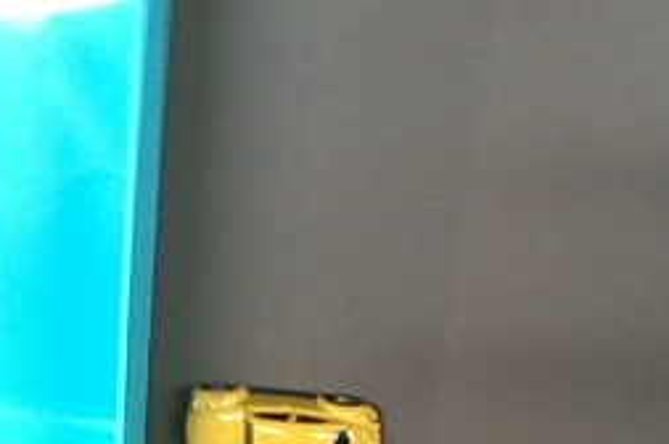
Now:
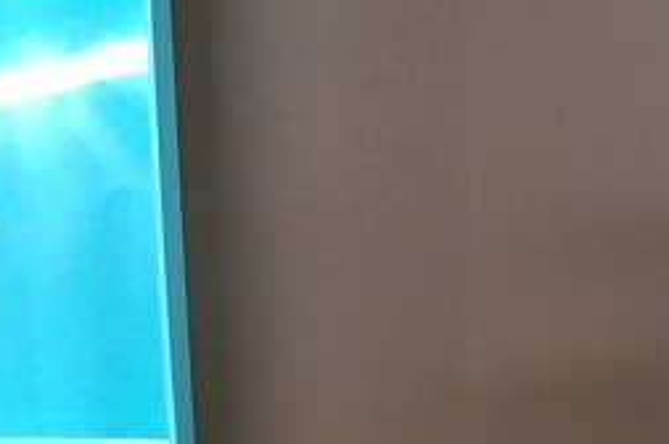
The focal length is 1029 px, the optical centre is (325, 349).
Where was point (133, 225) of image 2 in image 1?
[103, 208]
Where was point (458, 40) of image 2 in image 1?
[473, 57]
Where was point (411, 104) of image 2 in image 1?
[414, 117]
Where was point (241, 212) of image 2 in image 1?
[220, 209]
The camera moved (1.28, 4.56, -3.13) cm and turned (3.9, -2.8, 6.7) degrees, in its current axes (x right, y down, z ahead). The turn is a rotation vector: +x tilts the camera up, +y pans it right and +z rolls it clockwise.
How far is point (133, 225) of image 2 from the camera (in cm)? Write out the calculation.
Same point in image 1: (103, 208)
Lens distortion: small
Corrected for the turn = (103, 208) rotated by (-3.9, 2.8, -6.7) degrees = (146, 303)
Disparity in y = 303 − 225 = 78 px
Pixels from centre = 303 − 349 = -46 px
Depth = (focal length × move down − pixels from centre × move ahead) / disparity = (1029 × 4.56 − (-46) × (-3.13)) / 78 = (4692.24 − 143.98) / 78 = 4548.26 / 78 = 58.3 cm
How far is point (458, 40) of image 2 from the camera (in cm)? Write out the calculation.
Same point in image 1: (473, 57)
Lens distortion: small
Corrected for the turn = (473, 57) rotated by (-3.9, 2.8, -6.7) degrees = (491, 111)
Disparity in y = 111 − 40 = 71 px
Pixels from centre = 111 − 349 = -238 px
Depth = (focal length × move down − pixels from centre × move ahead) / disparity = (1029 × 4.56 − (-238) × (-3.13)) / 71 = (4692.24 − 744.94) / 71 = 3947.3 / 71 = 55.6 cm
